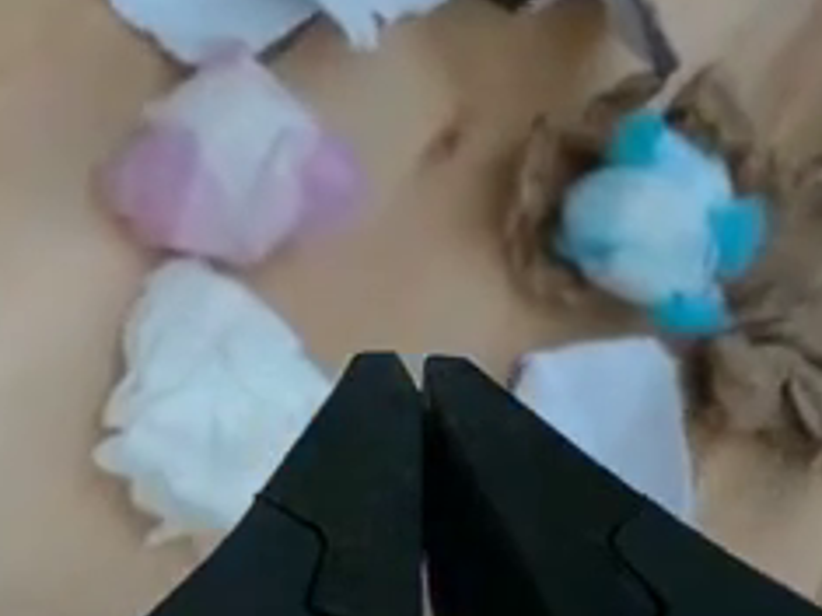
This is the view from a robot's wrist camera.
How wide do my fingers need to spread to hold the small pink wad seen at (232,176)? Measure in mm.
48mm
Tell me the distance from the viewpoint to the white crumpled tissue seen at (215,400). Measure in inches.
10.0in
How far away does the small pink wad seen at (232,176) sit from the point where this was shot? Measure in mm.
265mm
